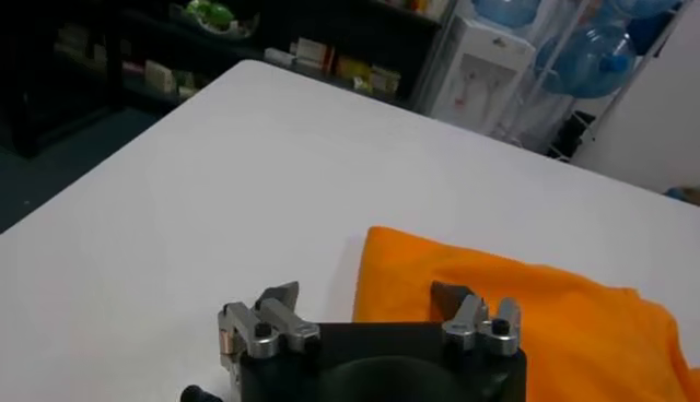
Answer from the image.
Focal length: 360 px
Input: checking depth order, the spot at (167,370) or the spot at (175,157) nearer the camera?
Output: spot at (167,370)
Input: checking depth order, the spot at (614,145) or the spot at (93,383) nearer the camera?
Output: spot at (93,383)
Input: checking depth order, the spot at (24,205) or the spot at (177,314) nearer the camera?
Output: spot at (177,314)
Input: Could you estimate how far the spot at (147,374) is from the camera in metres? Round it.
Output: 0.18
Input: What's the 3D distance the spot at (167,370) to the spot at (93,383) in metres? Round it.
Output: 0.03
